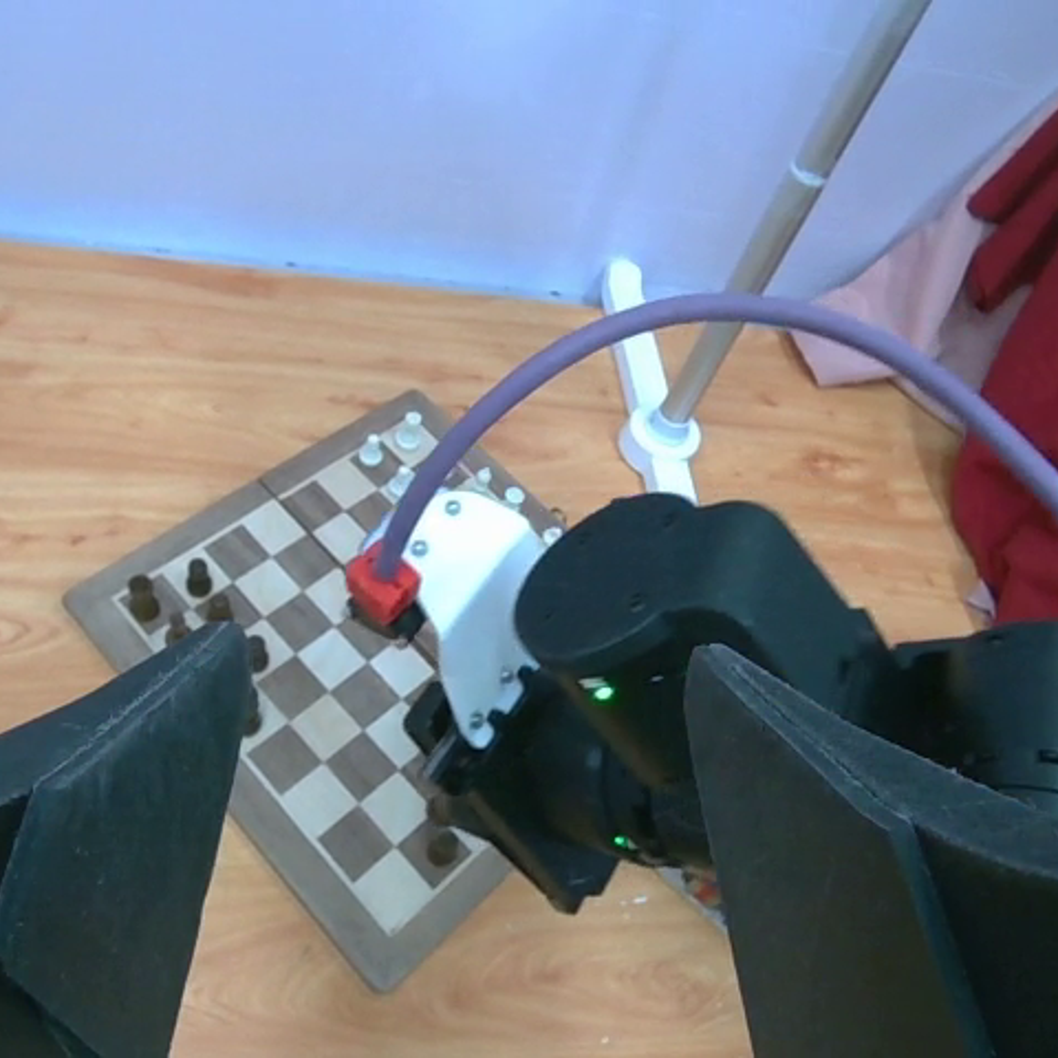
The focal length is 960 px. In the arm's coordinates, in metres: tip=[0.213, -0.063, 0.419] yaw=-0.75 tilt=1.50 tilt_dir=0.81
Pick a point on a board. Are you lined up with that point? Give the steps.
Board: at (331, 787)
Spot straight below the gripper: (306, 1039)
Offset right in the picture ≈ -0.001 m
Offset up in the picture ≈ 0.122 m
Picture right, in the arm's axes = (cos(yaw), sin(yaw)) = (cos(-0.75), sin(-0.75)) = (0.732, -0.682)
Picture up, in the arm's axes = (-sin(yaw), cos(yaw)) = (0.682, 0.732)
Move = offset right × picture right + offset up × picture up = -0.001 × (0.732, -0.682) + 0.122 × (0.682, 0.732) = (0.082, 0.090) m
Goal = tip + move = (0.213, -0.063) + (0.082, 0.090) = (0.295, 0.027) m
Length of the move = √(0.082² + 0.090²) = 0.122 m
Lined up (within 0.02 m)? 0.122 ≥ 0.02, so no
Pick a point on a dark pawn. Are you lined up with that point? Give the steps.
Dark pawn: at (144, 605)
Spot straight below the gripper: (306, 1039)
Offset right in the picture ≈ -0.119 m
Offset up in the picture ≈ 0.212 m
Picture right, in the arm's axes = (cos(yaw), sin(yaw)) = (cos(-0.75), sin(-0.75)) = (0.732, -0.682)
Picture up, in the arm's axes = (-sin(yaw), cos(yaw)) = (0.682, 0.732)
Move = offset right × picture right + offset up × picture up = -0.119 × (0.732, -0.682) + 0.212 × (0.682, 0.732) = (0.057, 0.236) m
Goal = tip + move = (0.213, -0.063) + (0.057, 0.236) = (0.270, 0.173) m
Length of the move = √(0.057² + 0.236²) = 0.243 m
Lined up (within 0.02 m)? 0.243 ≥ 0.02, so no
